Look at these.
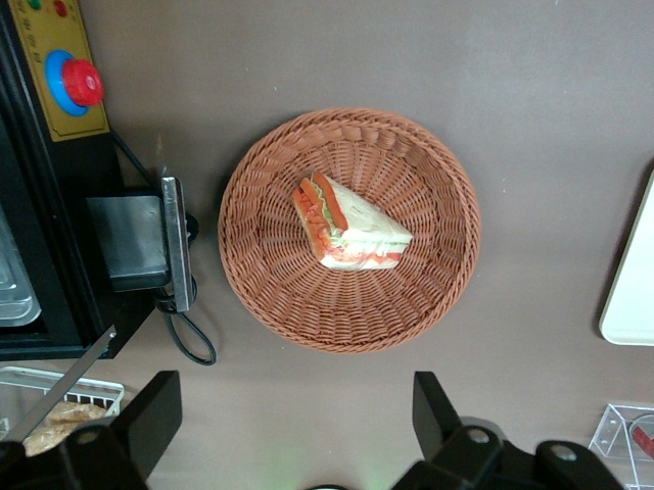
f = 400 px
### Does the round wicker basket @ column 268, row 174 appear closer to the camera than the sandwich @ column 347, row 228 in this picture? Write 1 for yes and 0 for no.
0

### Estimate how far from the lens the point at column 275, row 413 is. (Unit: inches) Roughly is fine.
around 24 inches

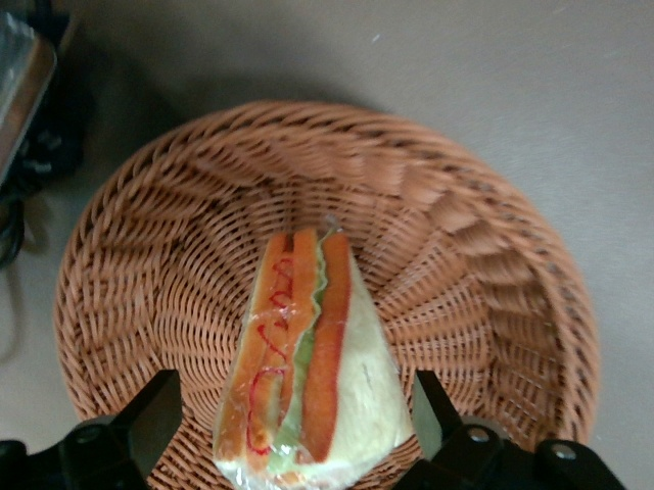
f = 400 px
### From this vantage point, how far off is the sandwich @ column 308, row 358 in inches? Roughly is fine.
around 6 inches

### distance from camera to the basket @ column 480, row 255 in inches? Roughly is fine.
around 8 inches

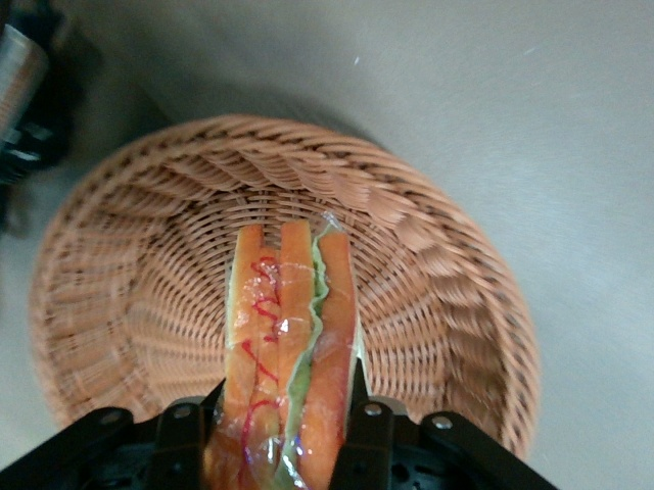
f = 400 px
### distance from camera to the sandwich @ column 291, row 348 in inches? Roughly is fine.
around 5 inches

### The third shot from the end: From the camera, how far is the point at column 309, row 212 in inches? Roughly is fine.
around 16 inches

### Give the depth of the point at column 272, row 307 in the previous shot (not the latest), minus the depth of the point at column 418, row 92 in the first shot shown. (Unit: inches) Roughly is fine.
-10 inches

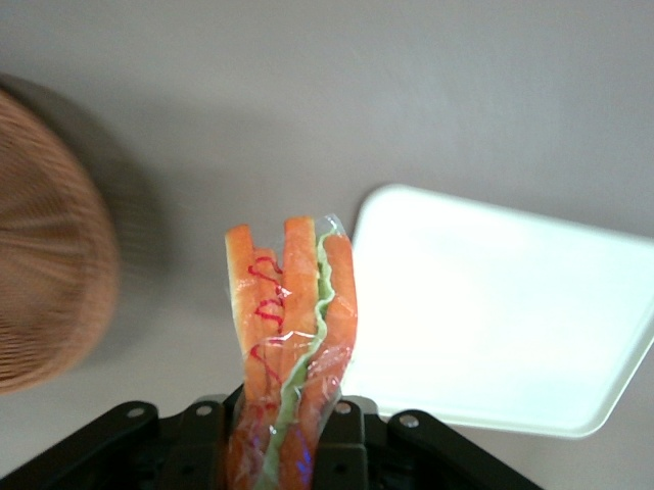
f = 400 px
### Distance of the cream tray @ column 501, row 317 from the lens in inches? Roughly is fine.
around 17 inches

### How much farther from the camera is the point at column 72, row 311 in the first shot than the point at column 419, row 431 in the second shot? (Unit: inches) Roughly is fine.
10 inches

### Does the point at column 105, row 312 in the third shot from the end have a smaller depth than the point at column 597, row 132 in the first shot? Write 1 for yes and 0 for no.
1

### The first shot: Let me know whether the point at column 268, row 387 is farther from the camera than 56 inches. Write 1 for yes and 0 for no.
0

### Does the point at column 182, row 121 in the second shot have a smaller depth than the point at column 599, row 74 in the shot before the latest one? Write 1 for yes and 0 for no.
0

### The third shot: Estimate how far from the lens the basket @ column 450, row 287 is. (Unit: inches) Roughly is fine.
around 8 inches

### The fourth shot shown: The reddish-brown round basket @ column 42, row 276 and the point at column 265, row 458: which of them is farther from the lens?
the reddish-brown round basket @ column 42, row 276

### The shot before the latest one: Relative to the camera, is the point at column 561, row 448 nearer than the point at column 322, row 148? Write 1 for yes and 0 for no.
0

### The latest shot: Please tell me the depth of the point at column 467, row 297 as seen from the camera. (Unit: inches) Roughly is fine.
around 17 inches

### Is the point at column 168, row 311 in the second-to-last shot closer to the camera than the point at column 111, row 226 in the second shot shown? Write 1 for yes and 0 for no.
0

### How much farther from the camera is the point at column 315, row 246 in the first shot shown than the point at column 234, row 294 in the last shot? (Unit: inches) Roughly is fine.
9 inches

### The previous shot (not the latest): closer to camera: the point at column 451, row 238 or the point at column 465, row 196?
the point at column 451, row 238

